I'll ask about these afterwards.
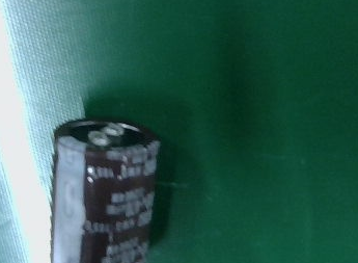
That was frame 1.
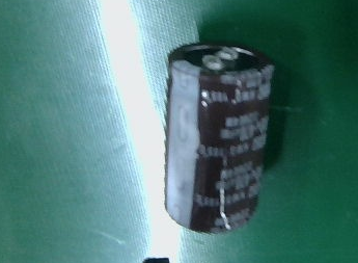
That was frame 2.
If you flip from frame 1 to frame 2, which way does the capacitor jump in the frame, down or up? up
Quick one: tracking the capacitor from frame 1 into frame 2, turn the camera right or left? right
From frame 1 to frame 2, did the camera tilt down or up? down
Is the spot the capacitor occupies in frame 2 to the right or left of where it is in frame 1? right
